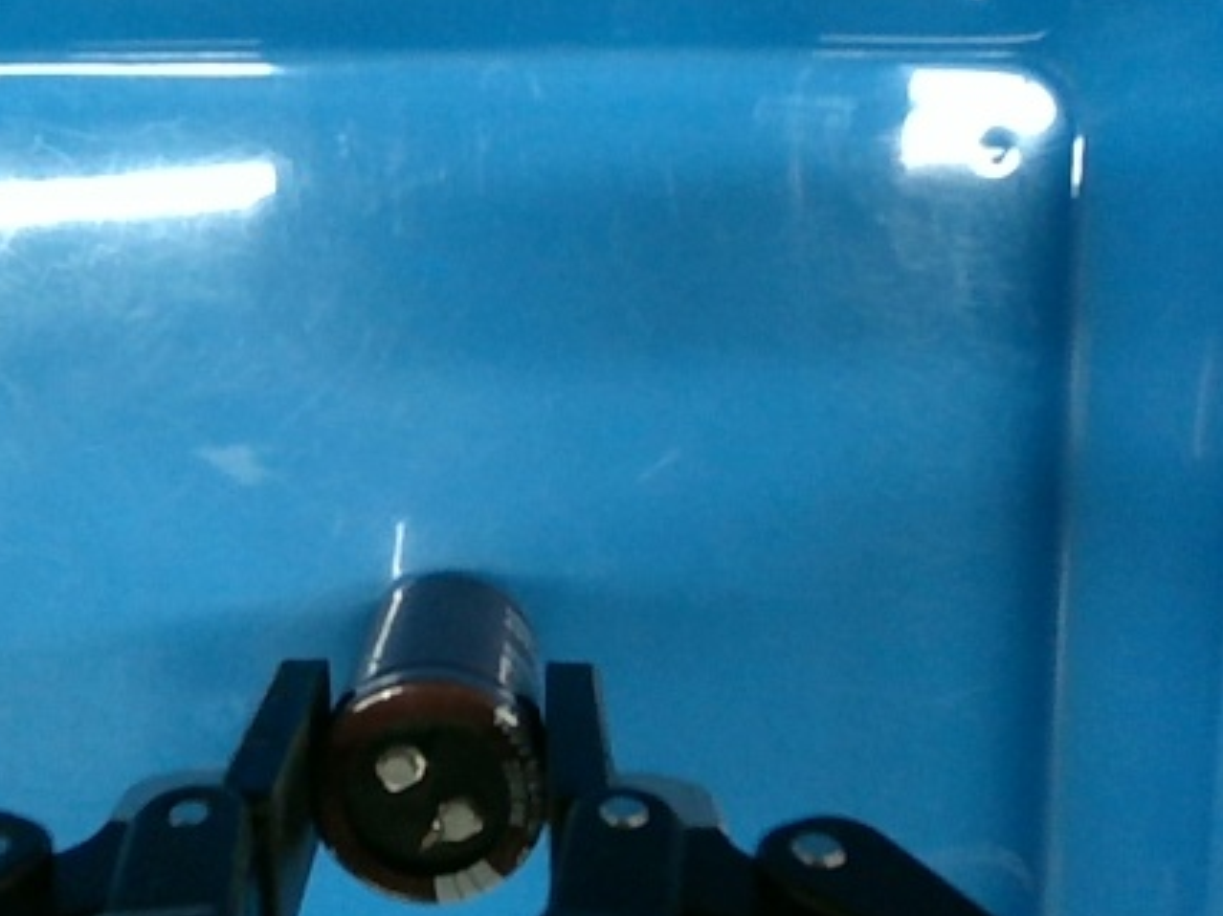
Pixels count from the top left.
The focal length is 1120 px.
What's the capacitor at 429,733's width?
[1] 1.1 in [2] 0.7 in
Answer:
1
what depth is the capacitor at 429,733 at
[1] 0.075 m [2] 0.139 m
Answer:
2
